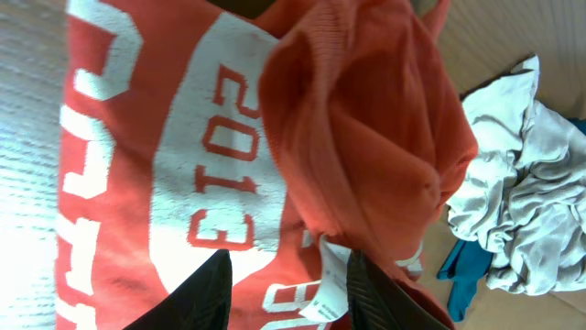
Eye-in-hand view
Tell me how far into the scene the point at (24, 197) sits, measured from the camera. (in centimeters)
12.1 centimeters
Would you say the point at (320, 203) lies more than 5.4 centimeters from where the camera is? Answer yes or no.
yes
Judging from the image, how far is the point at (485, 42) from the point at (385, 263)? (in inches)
9.1 inches
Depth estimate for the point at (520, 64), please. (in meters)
0.293 meters
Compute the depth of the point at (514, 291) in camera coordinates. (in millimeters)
404 millimeters
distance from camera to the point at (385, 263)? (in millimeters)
124 millimeters
